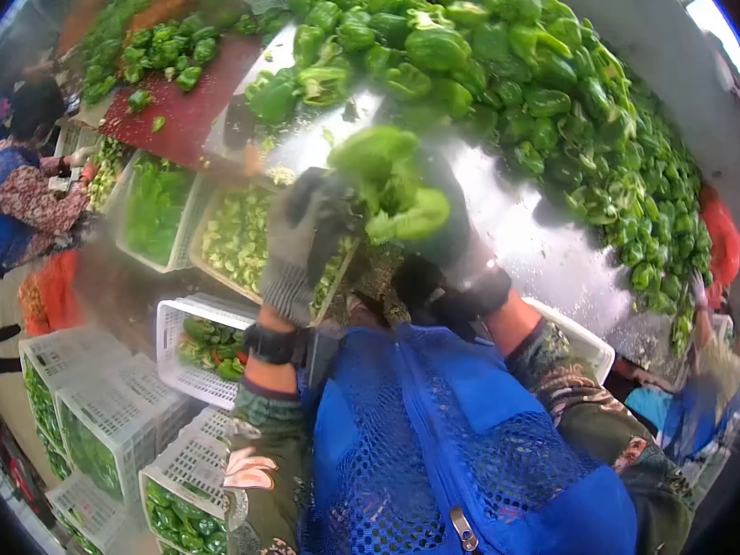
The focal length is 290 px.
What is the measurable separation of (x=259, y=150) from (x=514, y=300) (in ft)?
1.96

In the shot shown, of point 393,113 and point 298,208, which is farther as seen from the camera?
point 393,113

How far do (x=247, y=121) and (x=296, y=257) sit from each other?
532 millimetres

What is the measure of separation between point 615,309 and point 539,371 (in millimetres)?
775

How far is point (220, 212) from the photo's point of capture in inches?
34.24

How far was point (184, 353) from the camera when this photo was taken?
0.97 metres

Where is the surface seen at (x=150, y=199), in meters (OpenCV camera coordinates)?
(-0.799, -0.269, 0.778)

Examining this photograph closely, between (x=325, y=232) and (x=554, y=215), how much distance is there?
0.70 m

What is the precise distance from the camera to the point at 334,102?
58.2 centimetres

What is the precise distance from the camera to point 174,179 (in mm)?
798

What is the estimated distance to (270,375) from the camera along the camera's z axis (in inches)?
10.33

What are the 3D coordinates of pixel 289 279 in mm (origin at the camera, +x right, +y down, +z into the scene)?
(-69, 2, 241)

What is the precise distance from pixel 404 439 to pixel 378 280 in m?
0.96

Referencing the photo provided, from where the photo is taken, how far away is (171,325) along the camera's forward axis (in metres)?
0.96

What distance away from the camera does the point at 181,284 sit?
44.13 inches

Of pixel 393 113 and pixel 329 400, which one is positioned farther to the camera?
pixel 393 113

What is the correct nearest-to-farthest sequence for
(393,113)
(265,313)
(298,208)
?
(298,208) → (265,313) → (393,113)

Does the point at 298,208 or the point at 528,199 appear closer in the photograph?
the point at 298,208

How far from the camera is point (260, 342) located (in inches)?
9.92

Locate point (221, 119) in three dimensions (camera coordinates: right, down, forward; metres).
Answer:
(-0.384, -0.403, 0.578)

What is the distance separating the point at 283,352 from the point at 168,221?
2.912 ft

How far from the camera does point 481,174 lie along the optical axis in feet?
2.07

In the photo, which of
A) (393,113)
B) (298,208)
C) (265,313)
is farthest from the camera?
(393,113)
